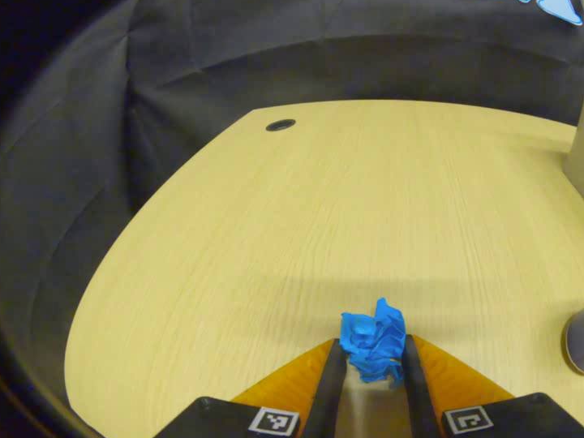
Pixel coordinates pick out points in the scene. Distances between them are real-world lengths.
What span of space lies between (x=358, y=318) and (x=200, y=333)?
4.96 inches

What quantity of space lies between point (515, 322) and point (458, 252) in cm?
7.8

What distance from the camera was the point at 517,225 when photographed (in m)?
0.169

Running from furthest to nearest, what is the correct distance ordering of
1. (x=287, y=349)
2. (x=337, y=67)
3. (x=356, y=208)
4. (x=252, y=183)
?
(x=337, y=67), (x=252, y=183), (x=356, y=208), (x=287, y=349)

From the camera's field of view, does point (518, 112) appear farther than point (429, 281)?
Yes

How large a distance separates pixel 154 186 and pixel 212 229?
80.9 centimetres

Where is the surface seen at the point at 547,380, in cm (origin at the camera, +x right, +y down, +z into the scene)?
(15.2, 11.9, 7.0)

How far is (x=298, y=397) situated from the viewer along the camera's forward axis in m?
0.081

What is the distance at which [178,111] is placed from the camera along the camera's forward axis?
69.6 cm

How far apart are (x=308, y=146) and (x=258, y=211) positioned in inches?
5.83

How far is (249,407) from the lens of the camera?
0.068 meters

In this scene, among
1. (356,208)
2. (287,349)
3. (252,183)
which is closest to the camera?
(287,349)

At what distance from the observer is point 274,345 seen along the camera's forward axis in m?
0.157

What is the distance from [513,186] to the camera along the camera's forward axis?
0.675 feet

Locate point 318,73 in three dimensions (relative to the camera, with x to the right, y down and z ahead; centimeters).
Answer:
(3.4, -39.3, 52.8)

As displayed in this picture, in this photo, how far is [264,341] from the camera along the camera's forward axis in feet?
0.530

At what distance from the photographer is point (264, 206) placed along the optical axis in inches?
10.70

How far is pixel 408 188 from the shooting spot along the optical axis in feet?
0.790

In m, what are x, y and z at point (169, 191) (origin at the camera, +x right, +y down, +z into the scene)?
(-0.190, -0.048, 0.362)

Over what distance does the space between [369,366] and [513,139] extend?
0.422 meters

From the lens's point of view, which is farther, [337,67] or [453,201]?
[337,67]

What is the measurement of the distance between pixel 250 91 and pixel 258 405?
0.710 metres

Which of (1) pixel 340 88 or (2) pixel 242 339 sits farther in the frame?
(1) pixel 340 88
